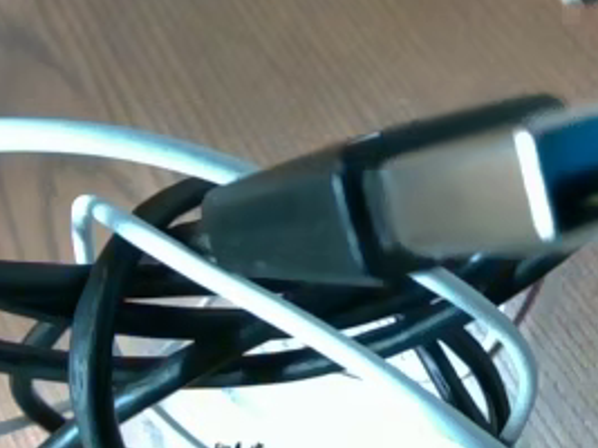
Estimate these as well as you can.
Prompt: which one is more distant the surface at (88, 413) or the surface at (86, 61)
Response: the surface at (86, 61)

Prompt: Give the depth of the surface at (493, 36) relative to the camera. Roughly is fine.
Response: 27 cm

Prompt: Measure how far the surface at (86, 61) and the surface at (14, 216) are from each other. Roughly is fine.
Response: 9 cm

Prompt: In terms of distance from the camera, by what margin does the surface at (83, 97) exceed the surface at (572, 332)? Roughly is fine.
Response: 13 cm

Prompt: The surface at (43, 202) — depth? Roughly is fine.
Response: 38 cm

